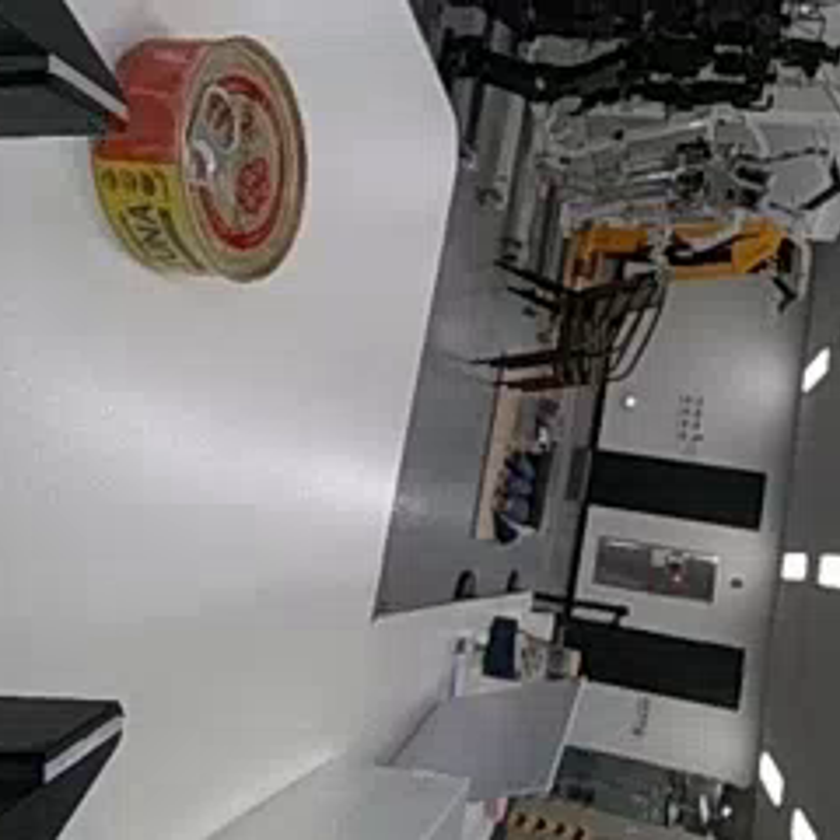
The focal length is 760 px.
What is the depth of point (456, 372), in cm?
381.6
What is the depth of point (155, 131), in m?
0.218
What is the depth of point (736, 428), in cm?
885.3
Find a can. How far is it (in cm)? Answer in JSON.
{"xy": [201, 166], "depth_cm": 22.9}
